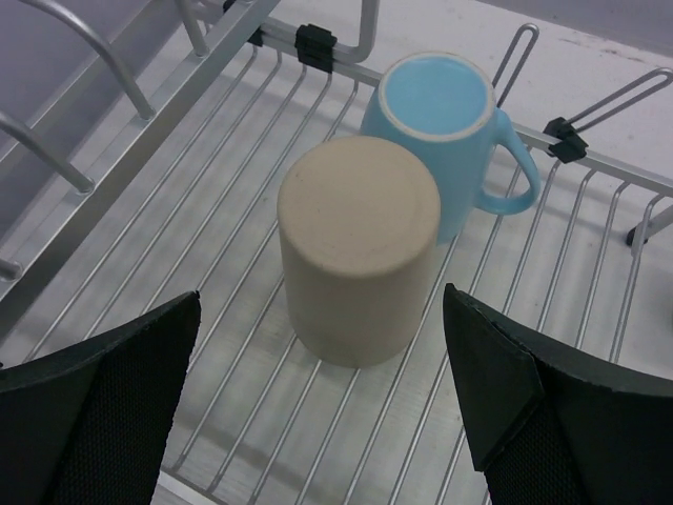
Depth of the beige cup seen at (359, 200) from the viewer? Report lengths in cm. 15.1 centimetres
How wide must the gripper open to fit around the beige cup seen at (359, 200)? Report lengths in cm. 5.7 centimetres
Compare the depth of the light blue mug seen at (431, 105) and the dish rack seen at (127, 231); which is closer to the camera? the light blue mug
